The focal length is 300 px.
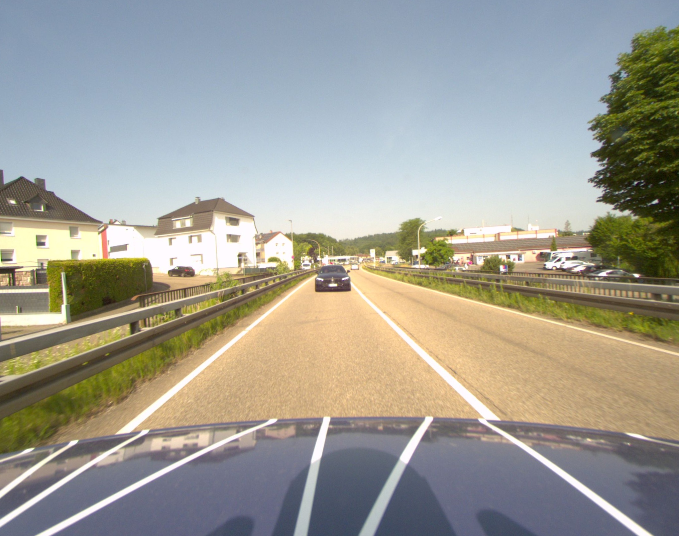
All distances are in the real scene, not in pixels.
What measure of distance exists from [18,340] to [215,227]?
3348 centimetres

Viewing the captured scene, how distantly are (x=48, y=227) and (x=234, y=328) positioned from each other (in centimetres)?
3742

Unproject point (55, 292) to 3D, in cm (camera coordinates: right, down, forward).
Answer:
(-1606, 139, 1641)

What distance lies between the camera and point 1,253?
27.9 metres

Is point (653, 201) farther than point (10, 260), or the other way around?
point (10, 260)

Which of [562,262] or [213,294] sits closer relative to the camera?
[213,294]

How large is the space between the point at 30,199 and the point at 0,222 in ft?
12.1

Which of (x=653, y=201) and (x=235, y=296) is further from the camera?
(x=653, y=201)

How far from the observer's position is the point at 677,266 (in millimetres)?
28646

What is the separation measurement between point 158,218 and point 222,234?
41.5 ft

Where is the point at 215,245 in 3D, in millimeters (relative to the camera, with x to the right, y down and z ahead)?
(-18960, -3470, 45313)

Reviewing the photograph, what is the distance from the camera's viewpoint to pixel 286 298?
565 inches

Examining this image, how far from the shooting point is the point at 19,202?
98.3ft

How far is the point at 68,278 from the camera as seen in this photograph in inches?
657

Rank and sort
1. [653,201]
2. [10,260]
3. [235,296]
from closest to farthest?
[235,296] → [653,201] → [10,260]

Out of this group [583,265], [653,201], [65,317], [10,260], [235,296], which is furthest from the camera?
[583,265]

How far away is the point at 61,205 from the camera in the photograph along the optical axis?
33.3 meters

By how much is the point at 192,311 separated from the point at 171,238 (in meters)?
48.7

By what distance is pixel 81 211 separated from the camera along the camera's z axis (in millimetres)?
34393

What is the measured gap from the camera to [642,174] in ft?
38.2

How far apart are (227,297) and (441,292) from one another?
35.7 ft

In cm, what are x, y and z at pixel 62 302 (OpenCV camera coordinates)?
(-1583, 194, 1660)

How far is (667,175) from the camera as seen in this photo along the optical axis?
40.8 ft
